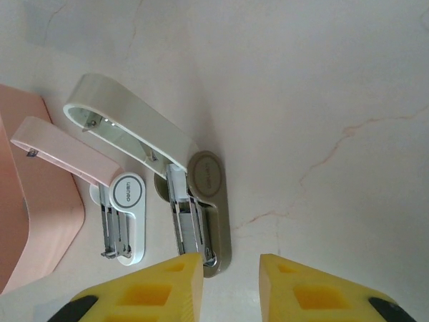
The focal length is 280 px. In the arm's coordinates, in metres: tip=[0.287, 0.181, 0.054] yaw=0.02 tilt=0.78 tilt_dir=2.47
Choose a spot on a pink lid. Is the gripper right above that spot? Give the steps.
Pink lid: at (71, 152)
Where the gripper would land: (287, 240)
Error right in the picture ≈ -0.105 m
Error up in the picture ≈ 0.041 m
Picture right, in the arm's axes = (cos(yaw), sin(yaw)) = (cos(0.02), sin(0.02)) = (1.000, 0.020)
Picture up, in the arm's axes = (-sin(yaw), cos(yaw)) = (-0.020, 1.000)
Move = error right × picture right + error up × picture up = -0.105 × (1.000, 0.020) + 0.041 × (-0.020, 1.000) = (-0.106, 0.039) m
Goal = tip + move = (0.287, 0.181) + (-0.106, 0.039) = (0.181, 0.220) m
Length of the move = √((-0.106)² + 0.039²) = 0.113 m
Lined up (within 0.02 m)? 0.113 ≥ 0.02, so no
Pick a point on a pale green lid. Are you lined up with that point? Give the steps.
Pale green lid: at (132, 114)
Where the gripper would land: (287, 240)
Error right in the picture ≈ -0.044 m
Error up in the picture ≈ 0.054 m
Picture right, in the arm's axes = (cos(yaw), sin(yaw)) = (cos(0.02), sin(0.02)) = (1.000, 0.020)
Picture up, in the arm's axes = (-sin(yaw), cos(yaw)) = (-0.020, 1.000)
Move = error right × picture right + error up × picture up = -0.044 × (1.000, 0.020) + 0.054 × (-0.020, 1.000) = (-0.045, 0.053) m
Goal = tip + move = (0.287, 0.181) + (-0.045, 0.053) = (0.242, 0.234) m
Length of the move = √((-0.045)² + 0.053²) = 0.070 m
Lined up (within 0.02 m)? 0.070 ≥ 0.02, so no
